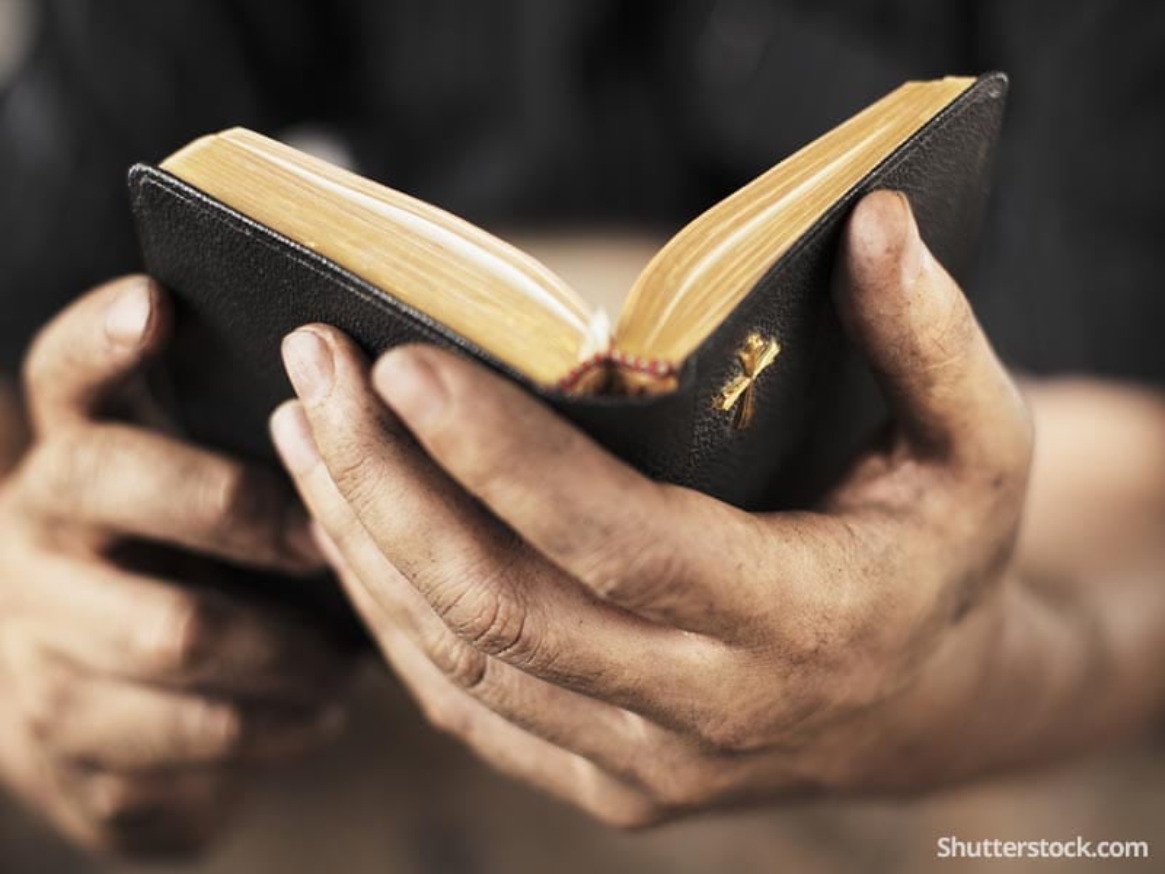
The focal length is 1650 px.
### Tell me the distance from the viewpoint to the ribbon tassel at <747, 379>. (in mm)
355 mm

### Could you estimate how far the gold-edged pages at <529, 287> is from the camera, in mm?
333 mm

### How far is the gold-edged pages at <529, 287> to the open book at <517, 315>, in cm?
0.6 cm

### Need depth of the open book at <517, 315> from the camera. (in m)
0.332 m

